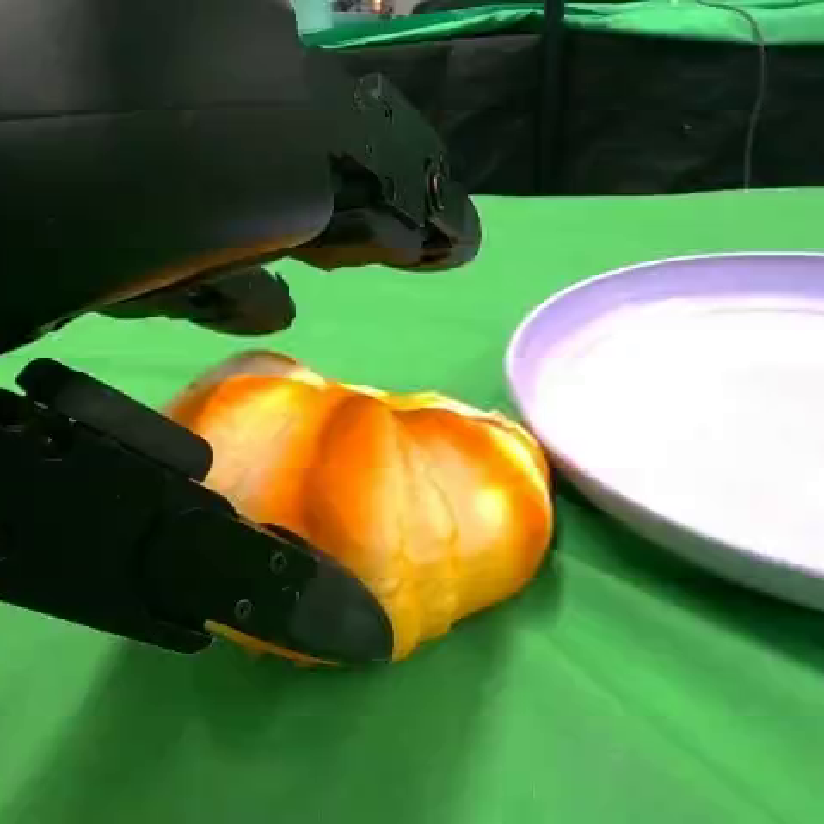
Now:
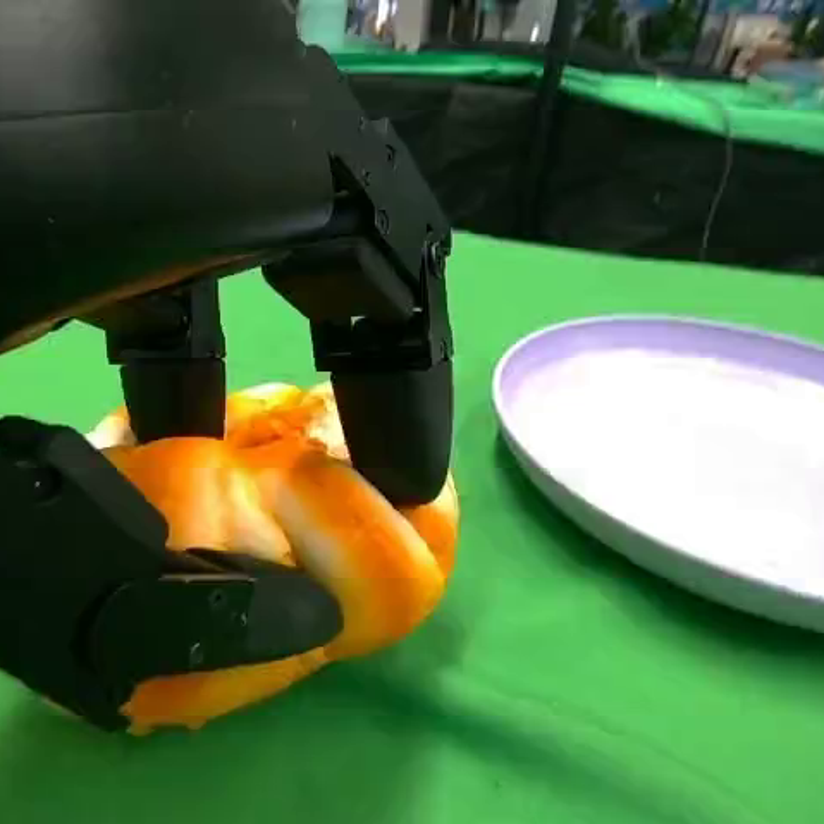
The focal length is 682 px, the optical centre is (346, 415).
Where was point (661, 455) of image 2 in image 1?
[721, 420]
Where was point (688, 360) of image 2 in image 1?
[742, 301]
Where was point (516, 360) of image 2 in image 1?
[537, 327]
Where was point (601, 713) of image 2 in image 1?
[675, 785]
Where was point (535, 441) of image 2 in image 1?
[567, 423]
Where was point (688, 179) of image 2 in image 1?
[720, 100]
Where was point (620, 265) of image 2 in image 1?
[651, 204]
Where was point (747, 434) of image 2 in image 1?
out of view
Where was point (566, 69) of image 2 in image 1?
[569, 5]
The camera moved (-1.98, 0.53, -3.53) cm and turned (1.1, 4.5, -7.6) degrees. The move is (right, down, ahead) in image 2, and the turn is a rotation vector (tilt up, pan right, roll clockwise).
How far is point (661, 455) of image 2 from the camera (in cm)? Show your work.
Match in image 1: (721, 420)
Lens distortion: small
With the camera's turn undone = (721, 420) rotated by (-1.1, -4.5, 7.6) degrees = (650, 477)
Parallax in y = 477 - 455 = 22 px
Pixels from centre = 477 - 415 = 62 px
Depth = (focal length * move down - pixels from centre * move ahead) / parallax = (682 * 0.53 - 62 * (-3.53)) / 22 = (361.46 - (-218.86)) / 22 = 580.32 / 22 = 26.4 cm
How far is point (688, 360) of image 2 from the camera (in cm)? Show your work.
Match in image 1: (742, 301)
Lens distortion: small
With the camera's turn undone = (742, 301) rotated by (-1.1, -4.5, 7.6) degrees = (683, 366)
Parallax in y = 366 - 360 = 6 px, too small to triangulate
Depth ~ 32.3 cm
